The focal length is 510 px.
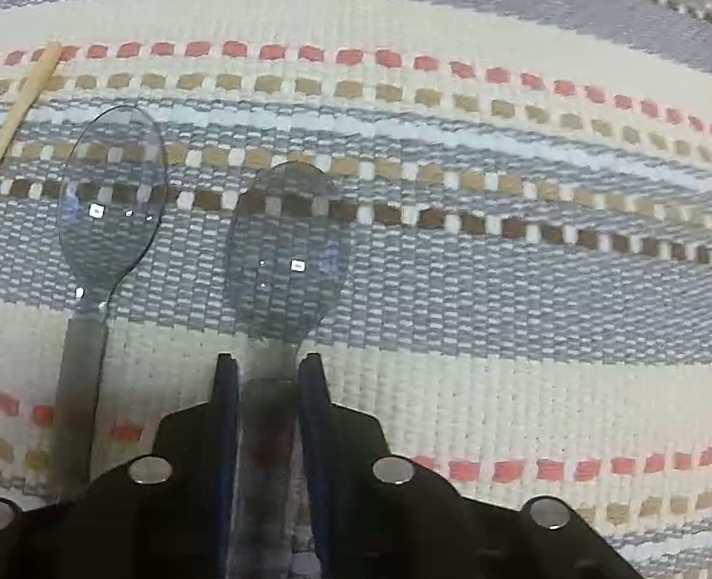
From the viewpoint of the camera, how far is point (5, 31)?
15.0cm

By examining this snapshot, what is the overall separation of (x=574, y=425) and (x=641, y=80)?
0.13 meters

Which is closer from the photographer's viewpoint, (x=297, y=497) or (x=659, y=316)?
(x=297, y=497)

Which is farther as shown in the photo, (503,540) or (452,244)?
(452,244)

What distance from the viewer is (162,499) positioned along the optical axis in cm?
7.2

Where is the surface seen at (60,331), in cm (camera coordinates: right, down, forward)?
(-8.3, 1.3, 12.7)

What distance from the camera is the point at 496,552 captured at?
73 millimetres

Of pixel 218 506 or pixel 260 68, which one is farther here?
pixel 260 68

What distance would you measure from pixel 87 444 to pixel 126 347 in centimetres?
3.0

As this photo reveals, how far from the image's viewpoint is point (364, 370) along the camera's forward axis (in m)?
0.13

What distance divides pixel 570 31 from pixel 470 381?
13.9 centimetres

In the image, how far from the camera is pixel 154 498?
0.07m

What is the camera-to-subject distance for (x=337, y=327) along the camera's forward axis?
0.14 metres

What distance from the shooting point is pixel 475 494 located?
0.419ft

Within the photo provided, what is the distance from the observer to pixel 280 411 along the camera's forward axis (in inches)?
5.06

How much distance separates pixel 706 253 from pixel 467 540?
0.479 feet

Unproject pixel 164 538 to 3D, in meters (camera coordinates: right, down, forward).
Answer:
(-0.028, 0.039, 0.068)
